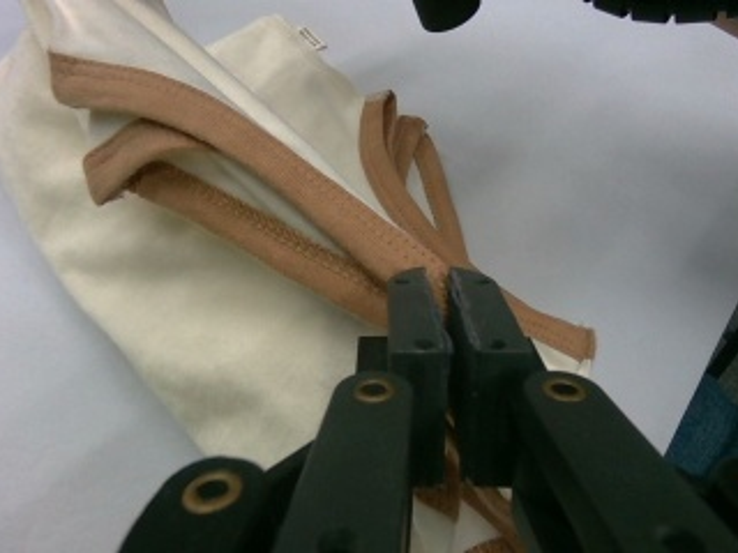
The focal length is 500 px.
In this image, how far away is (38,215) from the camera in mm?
177

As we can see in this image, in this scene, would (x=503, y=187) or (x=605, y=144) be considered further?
(x=605, y=144)

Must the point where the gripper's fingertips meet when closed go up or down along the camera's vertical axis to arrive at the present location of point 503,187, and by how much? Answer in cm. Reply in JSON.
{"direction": "up", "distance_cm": 4.8}

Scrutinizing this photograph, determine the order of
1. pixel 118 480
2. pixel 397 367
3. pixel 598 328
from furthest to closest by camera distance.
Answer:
pixel 598 328 > pixel 118 480 > pixel 397 367

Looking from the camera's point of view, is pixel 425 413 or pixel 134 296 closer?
pixel 425 413

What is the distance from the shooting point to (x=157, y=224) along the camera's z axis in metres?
0.171

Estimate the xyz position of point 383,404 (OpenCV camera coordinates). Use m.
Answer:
(0.002, 0.018, 0.069)

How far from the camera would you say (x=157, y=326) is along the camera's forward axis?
160 mm

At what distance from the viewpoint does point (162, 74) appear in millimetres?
131

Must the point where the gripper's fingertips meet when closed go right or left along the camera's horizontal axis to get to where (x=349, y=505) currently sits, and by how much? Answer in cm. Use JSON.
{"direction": "left", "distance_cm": 1.8}

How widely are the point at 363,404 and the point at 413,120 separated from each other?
0.594 feet

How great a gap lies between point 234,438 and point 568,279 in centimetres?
14.7

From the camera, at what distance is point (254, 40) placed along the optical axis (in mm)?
239

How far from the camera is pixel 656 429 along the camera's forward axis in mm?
178

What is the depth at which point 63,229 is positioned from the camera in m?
0.175

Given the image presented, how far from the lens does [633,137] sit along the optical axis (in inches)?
10.74

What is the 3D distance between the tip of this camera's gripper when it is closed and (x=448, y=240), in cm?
9.4

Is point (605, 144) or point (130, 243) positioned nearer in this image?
point (130, 243)

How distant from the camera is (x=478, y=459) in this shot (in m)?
0.080

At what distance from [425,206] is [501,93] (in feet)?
0.349

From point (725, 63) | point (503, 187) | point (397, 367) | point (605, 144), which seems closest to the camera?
point (397, 367)

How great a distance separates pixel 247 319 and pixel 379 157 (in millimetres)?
90

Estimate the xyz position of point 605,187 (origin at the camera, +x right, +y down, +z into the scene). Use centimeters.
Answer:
(11.9, -4.5, 24.5)

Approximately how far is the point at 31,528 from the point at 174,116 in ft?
0.374

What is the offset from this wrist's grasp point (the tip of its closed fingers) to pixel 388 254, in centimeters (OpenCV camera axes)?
(-1.1, -1.2, 2.1)

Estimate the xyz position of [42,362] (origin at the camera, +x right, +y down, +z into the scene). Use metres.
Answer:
(-0.101, 0.027, 0.158)

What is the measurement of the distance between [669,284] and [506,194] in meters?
0.084
